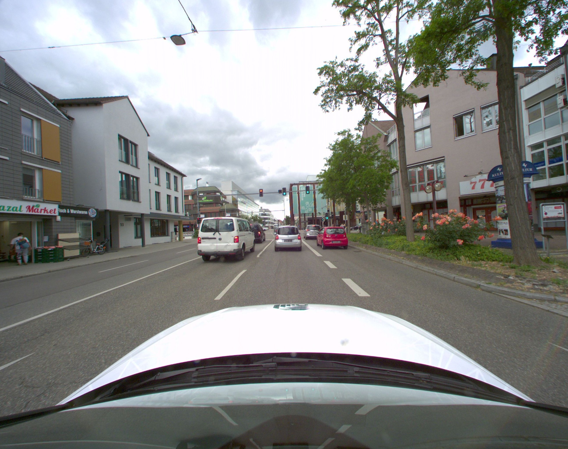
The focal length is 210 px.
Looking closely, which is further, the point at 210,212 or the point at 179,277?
the point at 210,212

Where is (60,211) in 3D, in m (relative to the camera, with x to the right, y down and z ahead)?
(-13.85, -0.68, 12.96)

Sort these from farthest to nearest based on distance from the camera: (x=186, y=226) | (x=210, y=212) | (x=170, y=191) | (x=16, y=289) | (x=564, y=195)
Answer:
1. (x=186, y=226)
2. (x=210, y=212)
3. (x=170, y=191)
4. (x=564, y=195)
5. (x=16, y=289)

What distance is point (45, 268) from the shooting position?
1028 cm

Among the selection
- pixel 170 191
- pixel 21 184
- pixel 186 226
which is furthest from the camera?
pixel 186 226

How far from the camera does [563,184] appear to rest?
1485cm

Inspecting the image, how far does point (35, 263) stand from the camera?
1223 cm

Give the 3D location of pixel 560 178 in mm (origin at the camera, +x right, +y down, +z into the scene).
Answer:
(18349, -2946, 14284)

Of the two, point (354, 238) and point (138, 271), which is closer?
point (138, 271)

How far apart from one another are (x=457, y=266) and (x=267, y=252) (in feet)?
28.8

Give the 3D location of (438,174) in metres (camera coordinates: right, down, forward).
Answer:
(14.62, -4.66, 20.68)

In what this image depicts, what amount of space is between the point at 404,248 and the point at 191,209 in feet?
239

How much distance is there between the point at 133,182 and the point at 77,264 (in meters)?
10.9

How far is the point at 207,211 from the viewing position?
66.4m

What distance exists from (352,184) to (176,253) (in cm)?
1296

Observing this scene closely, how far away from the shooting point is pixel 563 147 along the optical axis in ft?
52.7

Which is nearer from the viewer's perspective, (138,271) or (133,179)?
(138,271)

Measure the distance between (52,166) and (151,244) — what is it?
14.2 meters

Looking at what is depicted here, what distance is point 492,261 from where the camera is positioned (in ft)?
23.2

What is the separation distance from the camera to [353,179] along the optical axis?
15.7m

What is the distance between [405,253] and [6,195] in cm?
1918

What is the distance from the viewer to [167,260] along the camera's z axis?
10.9m

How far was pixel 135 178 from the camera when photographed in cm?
2022
